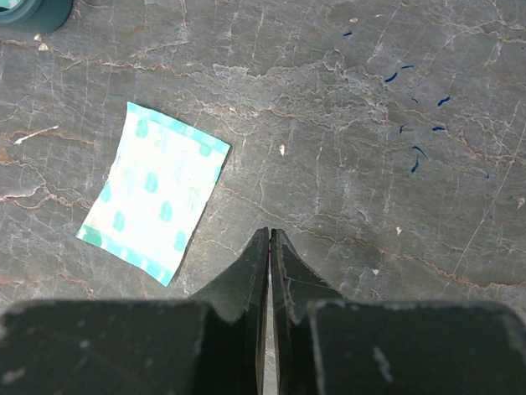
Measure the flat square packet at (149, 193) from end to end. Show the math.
True size: about 8.8 cm
Opposite edges: (121, 258), (181, 122)
Size in pixels = sqrt((181 - 121)^2 + (258 - 122)^2) = 149 px
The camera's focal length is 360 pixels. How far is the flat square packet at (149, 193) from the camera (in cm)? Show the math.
Depth = focal length * true size / size in pixels = 360 * 8.8 / 149 = 21.3 cm
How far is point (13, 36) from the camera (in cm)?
22.4
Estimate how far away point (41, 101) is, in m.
0.221
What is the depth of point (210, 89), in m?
0.200
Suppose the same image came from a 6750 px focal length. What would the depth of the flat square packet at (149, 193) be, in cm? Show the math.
Depth = focal length * true size / size in pixels = 6750 * 8.8 / 149 = 398.7 cm
